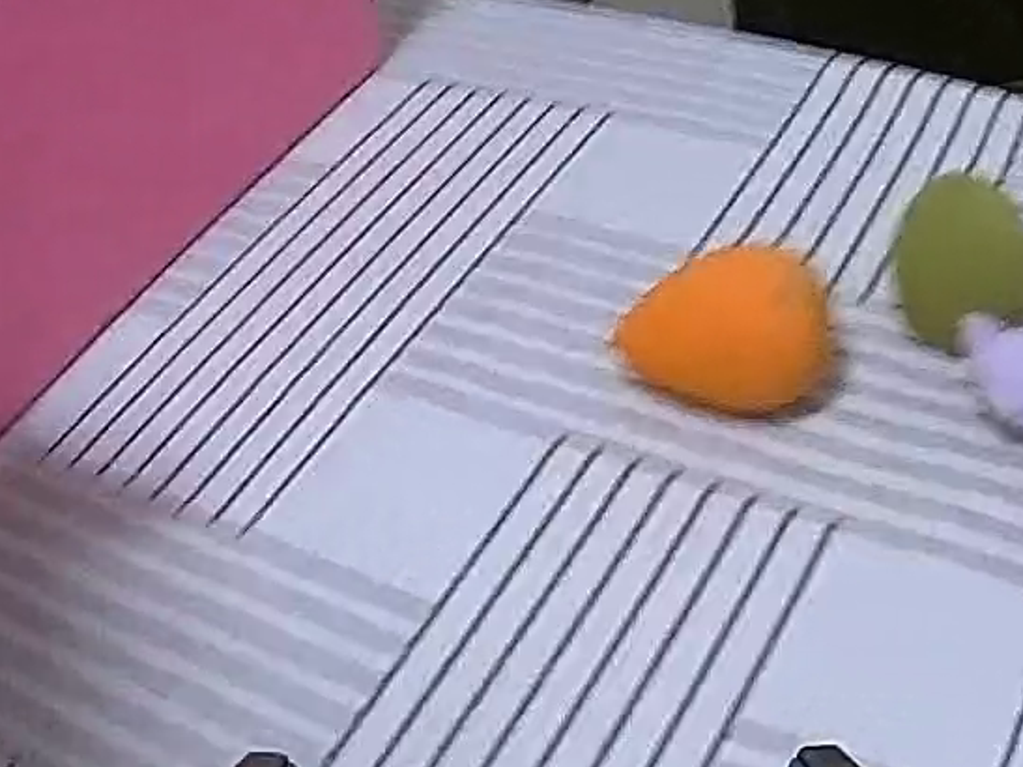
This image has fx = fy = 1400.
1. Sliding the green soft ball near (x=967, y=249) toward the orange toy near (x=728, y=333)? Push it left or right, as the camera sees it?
Left
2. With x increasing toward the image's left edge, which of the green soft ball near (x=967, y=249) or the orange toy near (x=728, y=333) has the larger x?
The orange toy
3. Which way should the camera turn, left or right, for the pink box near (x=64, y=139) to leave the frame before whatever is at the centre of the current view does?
Right
